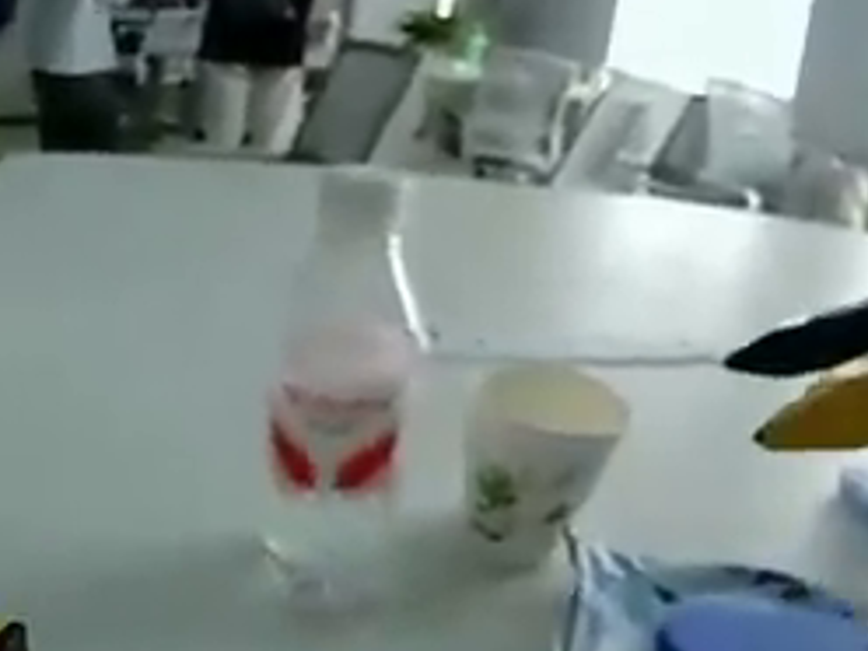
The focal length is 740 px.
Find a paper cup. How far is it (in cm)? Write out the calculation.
Pixel: (547, 428)
Endpoints: (484, 537), (573, 370)
Size in pixels = √((573 − 484)² + (537 − 370)²) = 189 px
Actual size ≈ 8.8 cm
Distance from the camera = focal length × actual size ÷ size in pixels = 740 × 8.8 ÷ 189 = 34.5 cm
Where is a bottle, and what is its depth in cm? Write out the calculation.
Pixel: (351, 344)
Endpoints: (278, 377), (403, 396)
Size in pixels = √((403 − 278)² + (396 − 377)²) = 126 px
Actual size ≈ 4.3 cm
Distance from the camera = focal length × actual size ÷ size in pixels = 740 × 4.3 ÷ 126 = 25.3 cm
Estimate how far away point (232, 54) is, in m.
2.550
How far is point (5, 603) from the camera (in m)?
0.251
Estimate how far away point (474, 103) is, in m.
3.270
